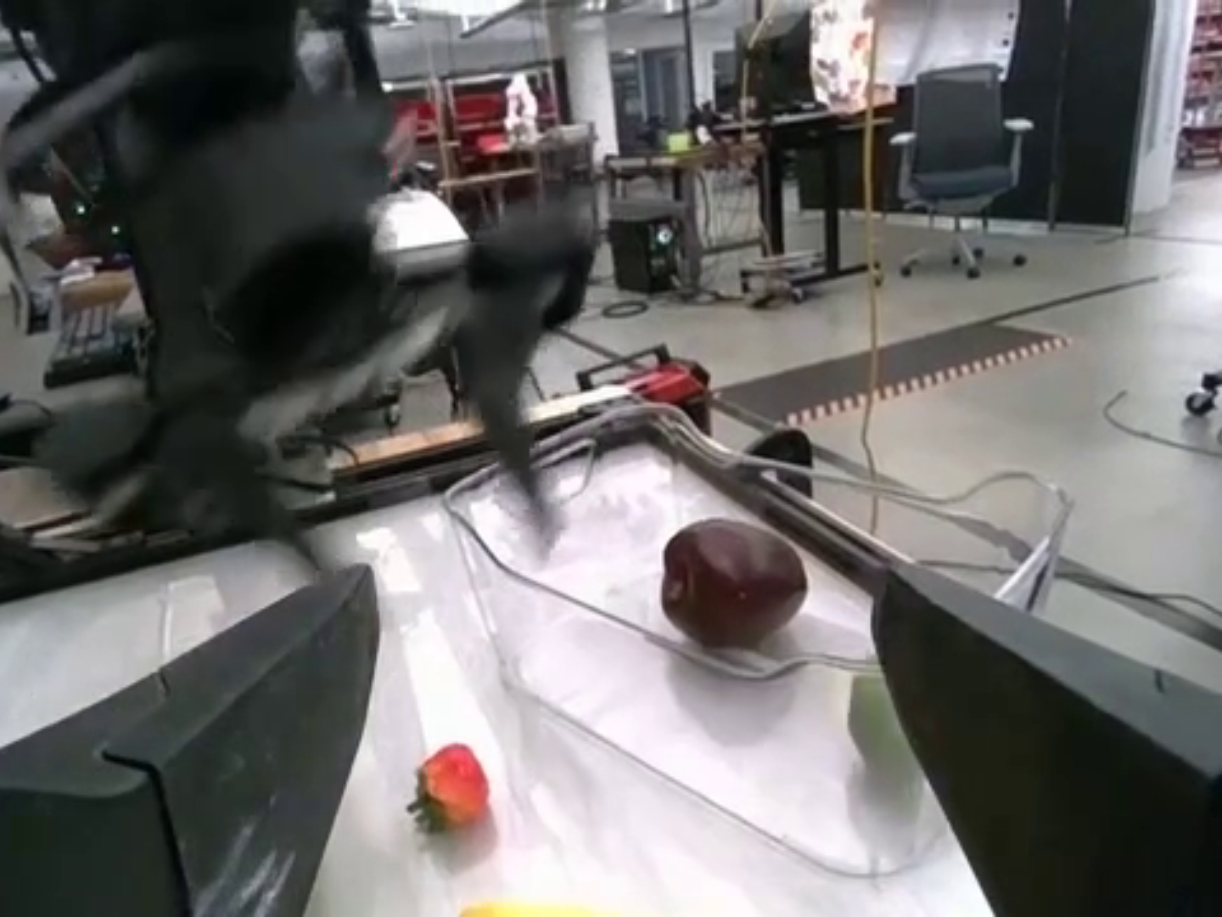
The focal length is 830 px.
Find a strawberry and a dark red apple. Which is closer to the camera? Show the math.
Strawberry: pixel (451, 783), depth ≈ 34.9 cm
Dark red apple: pixel (739, 584), depth ≈ 40.9 cm
Comparison: 34.9 < 40.9
Answer: strawberry
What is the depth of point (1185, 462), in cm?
248.1
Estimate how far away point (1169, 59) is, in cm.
488.1
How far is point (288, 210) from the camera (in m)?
0.21
